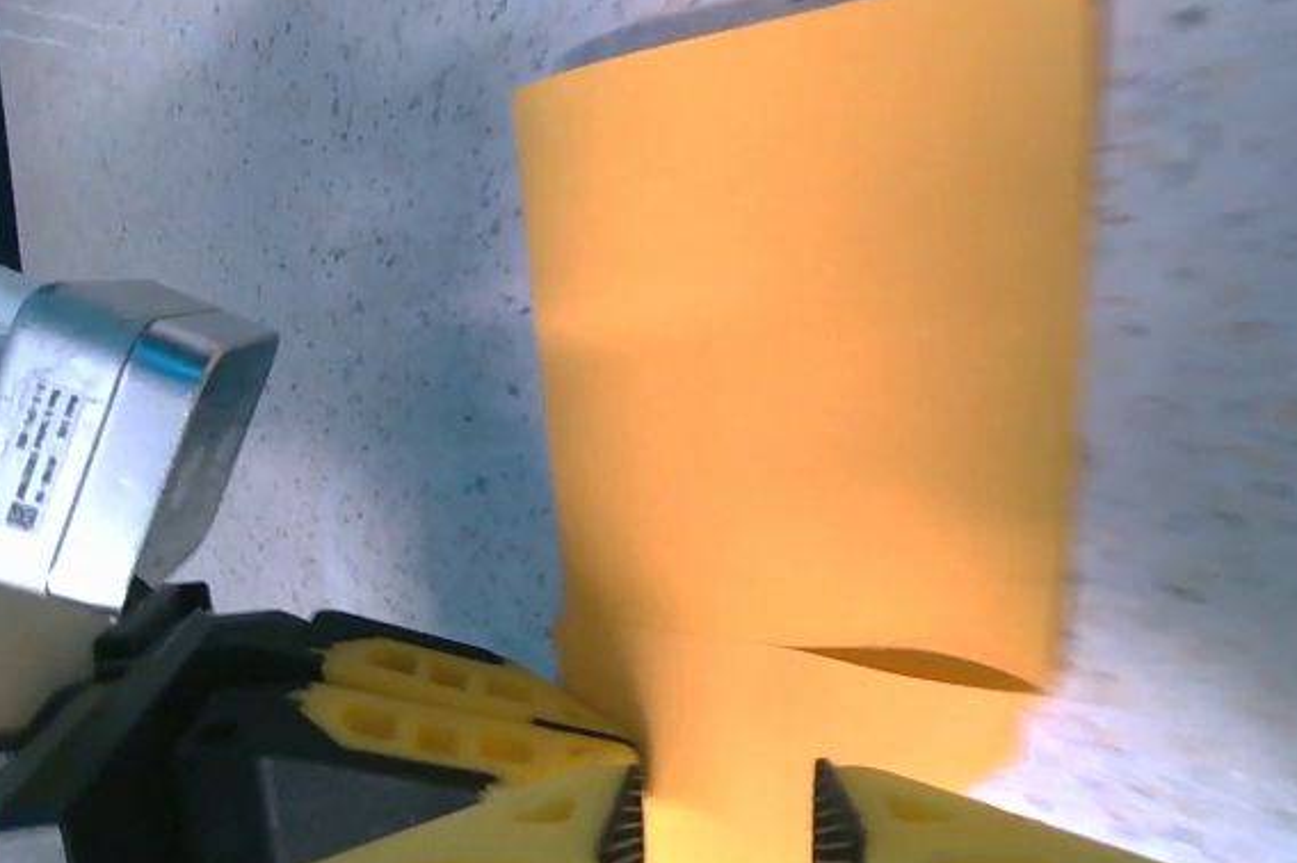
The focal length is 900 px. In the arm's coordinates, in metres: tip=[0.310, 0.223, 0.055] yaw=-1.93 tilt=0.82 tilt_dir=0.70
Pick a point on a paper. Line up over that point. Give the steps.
Paper: pixel (807, 227)
Spot straight below the gripper: (955, 694)
Offset right in the image ≈ -0.026 m
Offset up in the image ≈ 0.068 m
Image right, in the arm's axes = (cos(yaw), sin(yaw)) = (cos(-1.93), sin(-1.93)) = (-0.352, -0.936)
Image up, in the arm's axes = (-sin(yaw), cos(yaw)) = (0.936, -0.352)
Move = offset right * image right + offset up * image up = -0.026 * (-0.352, -0.936) + 0.068 * (0.936, -0.352) = (0.073, 0.000) m
New position = tip + move = (0.310, 0.223) + (0.073, 0.000) = (0.383, 0.223) m
Distance to move = sqrt(0.073^2 + 0.000^2) = 0.073 m
Lined up before the move (within 0.02 m)? 0.073 >= 0.02, so no
